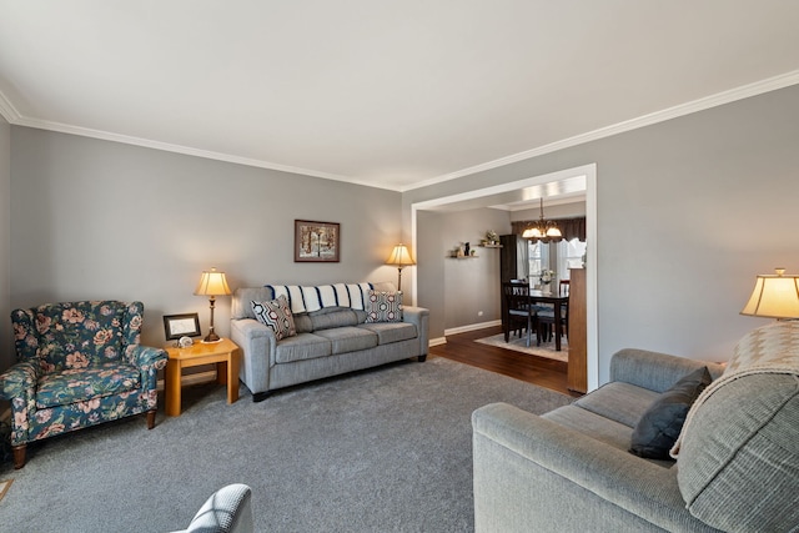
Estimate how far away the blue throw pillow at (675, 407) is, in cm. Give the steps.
Edge pixels: (704, 365), (655, 460)
Physical size ≈ 38.1 cm
Apparent size = √((704 − 655)² + (460 − 365)²) = 107 px
Focal length ≈ 340 px
Depth = focal length × physical size ÷ apparent size = 340 × 38.1 ÷ 107 = 121.1 cm
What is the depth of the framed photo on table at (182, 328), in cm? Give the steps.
Edge pixels: (163, 328), (200, 324)
Physical size ≈ 35.8 cm
Apparent size = √((200 − 163)² + (328 − 324)²) = 37 px
Depth = focal length × physical size ÷ apparent size = 340 × 35.8 ÷ 37 = 329.0 cm
